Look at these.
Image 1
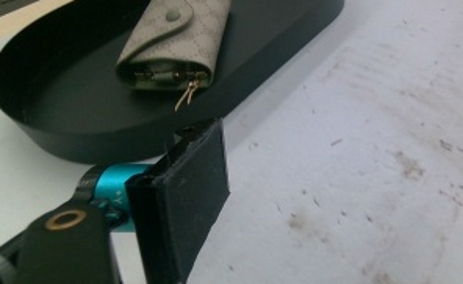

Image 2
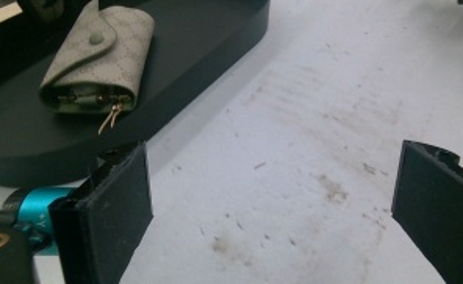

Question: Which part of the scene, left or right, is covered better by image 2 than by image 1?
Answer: right

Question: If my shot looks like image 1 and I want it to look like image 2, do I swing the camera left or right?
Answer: right

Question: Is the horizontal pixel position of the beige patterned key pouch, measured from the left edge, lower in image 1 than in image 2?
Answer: no

